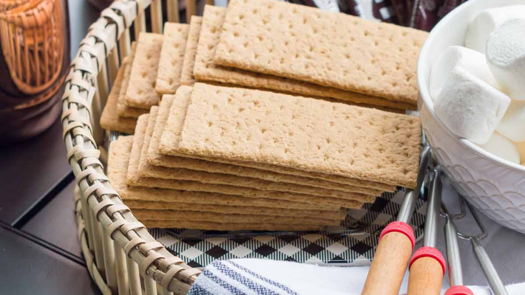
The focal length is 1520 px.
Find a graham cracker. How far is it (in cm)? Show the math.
Position in the image: (300, 134)
Edges: (170, 116), (418, 151)
Span in pixels = √((418 - 170)² + (151 - 116)²) = 250 px
True span ≈ 11.6 cm
Depth = focal length · true span / span in pixels = 1520 · 11.6 / 250 = 70.5 cm
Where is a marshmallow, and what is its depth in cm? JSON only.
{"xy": [522, 58], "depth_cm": 66.7}
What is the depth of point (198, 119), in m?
0.70
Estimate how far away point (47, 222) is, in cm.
76.0
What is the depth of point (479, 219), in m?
0.71
